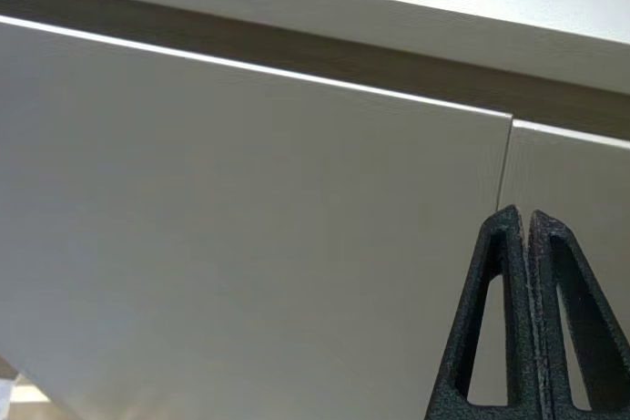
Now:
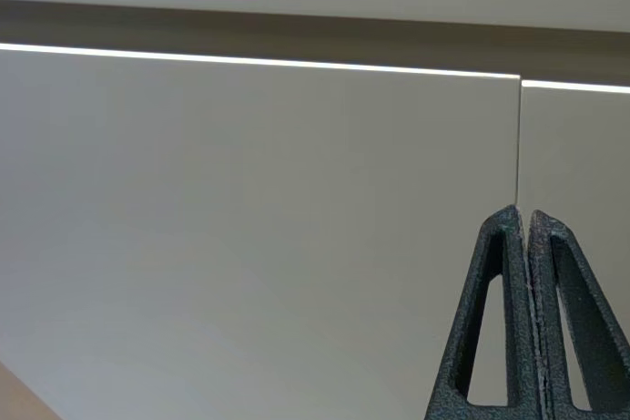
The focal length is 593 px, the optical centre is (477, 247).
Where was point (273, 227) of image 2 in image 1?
[246, 218]
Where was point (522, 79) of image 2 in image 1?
[513, 119]
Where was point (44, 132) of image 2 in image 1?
[6, 99]
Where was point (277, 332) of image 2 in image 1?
[240, 310]
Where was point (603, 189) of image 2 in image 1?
[578, 227]
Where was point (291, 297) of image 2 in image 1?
[258, 281]
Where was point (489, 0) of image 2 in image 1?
[490, 43]
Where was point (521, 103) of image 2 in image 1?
[509, 140]
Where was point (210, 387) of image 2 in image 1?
[167, 350]
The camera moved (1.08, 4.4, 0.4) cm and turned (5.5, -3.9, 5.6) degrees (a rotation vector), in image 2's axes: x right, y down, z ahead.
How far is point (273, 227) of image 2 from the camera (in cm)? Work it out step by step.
Same point in image 1: (246, 218)
Lens distortion: small
With the camera's turn undone = (246, 218) rotated by (-5.5, 3.9, -5.6) degrees = (292, 295)
Parallax in y = 295 - 227 = 68 px
Pixels from centre = 295 - 247 = 48 px
Depth = (focal length * move down - pixels from centre * move ahead) / parallax = (593 * 4.4 - 48 * 0.4) / 68 = (2609.2 - 19.2) / 68 = 2590 / 68 = 38.1 cm
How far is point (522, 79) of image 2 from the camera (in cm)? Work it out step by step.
Same point in image 1: (513, 119)
Lens distortion: small
With the camera's turn undone = (513, 119) rotated by (-5.5, 3.9, -5.6) degrees = (543, 172)
Parallax in y = 172 - 79 = 93 px
Pixels from centre = 172 - 247 = -75 px
Depth = (focal length * move down - pixels from centre * move ahead) / parallax = (593 * 4.4 - (-75) * 0.4) / 93 = (2609.2 - (-30)) / 93 = 2639.2 / 93 = 28.4 cm
